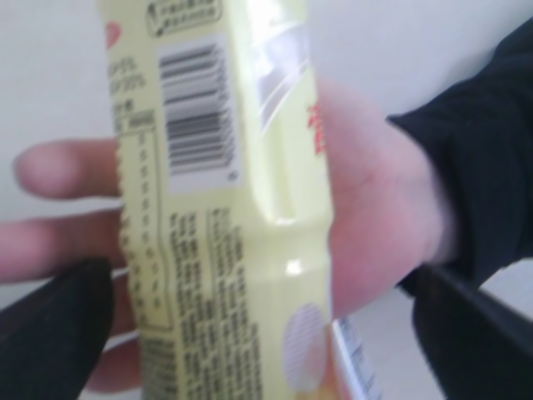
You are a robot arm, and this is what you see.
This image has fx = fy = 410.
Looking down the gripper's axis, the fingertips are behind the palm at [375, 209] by 0.016m.
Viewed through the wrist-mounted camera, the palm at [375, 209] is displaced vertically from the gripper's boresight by 0.018m up.
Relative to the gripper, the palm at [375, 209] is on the right.
